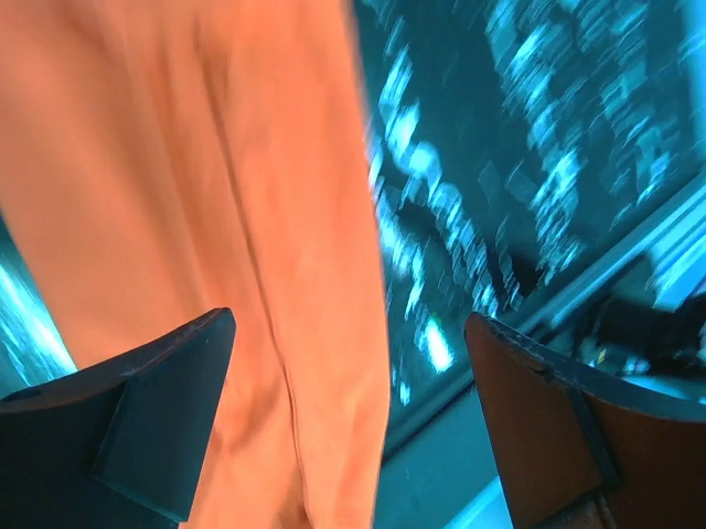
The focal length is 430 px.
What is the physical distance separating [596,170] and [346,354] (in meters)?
0.31

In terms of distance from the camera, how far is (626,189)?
454 millimetres

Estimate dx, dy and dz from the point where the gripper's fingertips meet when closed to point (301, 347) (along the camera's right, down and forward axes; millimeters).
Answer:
(-35, 37, 154)

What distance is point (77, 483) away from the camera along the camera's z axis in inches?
2.65

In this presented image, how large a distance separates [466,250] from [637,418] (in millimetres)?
306

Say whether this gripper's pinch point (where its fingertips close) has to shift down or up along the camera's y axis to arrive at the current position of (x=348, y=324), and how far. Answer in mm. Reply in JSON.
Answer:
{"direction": "down", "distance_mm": 22}

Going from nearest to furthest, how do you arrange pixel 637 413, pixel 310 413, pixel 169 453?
pixel 637 413 < pixel 169 453 < pixel 310 413

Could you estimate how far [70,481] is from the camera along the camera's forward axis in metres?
0.07

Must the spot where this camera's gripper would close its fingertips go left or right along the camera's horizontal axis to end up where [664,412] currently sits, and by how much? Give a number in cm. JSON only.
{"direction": "right", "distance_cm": 5.0}

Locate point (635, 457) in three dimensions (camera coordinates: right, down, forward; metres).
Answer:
(0.041, 0.028, 0.062)

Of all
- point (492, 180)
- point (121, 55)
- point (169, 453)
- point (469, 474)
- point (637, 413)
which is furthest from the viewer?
point (469, 474)

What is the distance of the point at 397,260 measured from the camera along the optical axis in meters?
0.33

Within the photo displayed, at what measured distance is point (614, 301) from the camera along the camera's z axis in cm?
44.6

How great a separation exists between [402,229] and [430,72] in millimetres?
116

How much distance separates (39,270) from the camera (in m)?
0.22

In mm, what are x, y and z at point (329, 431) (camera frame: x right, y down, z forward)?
(-19, 125, 329)

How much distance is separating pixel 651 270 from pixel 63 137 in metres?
0.58

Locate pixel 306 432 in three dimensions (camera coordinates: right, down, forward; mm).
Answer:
(-36, 122, 317)

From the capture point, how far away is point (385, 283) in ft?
1.08

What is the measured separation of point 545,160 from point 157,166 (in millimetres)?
322

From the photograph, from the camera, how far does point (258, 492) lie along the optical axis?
30.0 centimetres

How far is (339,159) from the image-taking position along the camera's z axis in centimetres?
28.7

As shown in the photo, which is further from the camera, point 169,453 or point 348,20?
point 348,20

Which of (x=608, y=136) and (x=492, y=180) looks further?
(x=608, y=136)

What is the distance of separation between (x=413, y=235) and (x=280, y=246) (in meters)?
0.11

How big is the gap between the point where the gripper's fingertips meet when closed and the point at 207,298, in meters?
0.14

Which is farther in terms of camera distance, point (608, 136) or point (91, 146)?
point (608, 136)
